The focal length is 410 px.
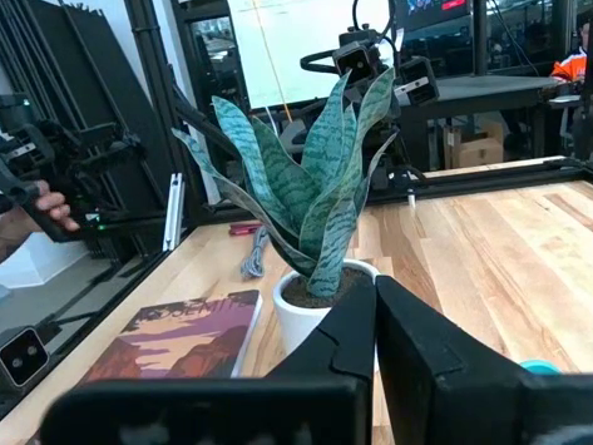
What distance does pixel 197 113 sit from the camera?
0.723 meters

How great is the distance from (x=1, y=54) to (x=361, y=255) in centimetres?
283.4

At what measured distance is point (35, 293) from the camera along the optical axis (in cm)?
264.9

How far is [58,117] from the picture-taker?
2.592 meters

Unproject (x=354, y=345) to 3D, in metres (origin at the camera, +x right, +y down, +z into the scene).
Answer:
(0.010, 0.020, 0.067)

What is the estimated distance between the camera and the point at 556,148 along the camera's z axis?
112.17 inches

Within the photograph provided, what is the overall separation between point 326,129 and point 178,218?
48.4 centimetres

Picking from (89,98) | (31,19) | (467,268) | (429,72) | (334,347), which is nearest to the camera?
(334,347)

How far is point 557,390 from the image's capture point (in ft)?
0.107

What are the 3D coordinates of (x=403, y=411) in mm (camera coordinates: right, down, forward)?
(20, 35, 74)

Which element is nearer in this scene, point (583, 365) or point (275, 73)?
point (583, 365)

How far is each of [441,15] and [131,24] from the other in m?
0.809

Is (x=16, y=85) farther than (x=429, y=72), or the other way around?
(x=16, y=85)

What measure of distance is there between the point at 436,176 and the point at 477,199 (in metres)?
0.169

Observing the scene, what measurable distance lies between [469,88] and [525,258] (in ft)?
2.718

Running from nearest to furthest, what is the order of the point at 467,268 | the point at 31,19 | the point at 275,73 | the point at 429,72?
the point at 467,268, the point at 429,72, the point at 31,19, the point at 275,73

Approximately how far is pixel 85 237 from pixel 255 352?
23.08 inches

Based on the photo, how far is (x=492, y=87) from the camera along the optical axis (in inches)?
42.58

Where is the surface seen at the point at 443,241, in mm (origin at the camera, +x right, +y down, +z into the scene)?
(204, 26, 546)

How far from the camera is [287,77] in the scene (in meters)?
2.968

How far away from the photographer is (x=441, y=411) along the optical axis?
0.180ft

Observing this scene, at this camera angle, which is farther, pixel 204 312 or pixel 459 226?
pixel 459 226

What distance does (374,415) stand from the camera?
0.955 ft
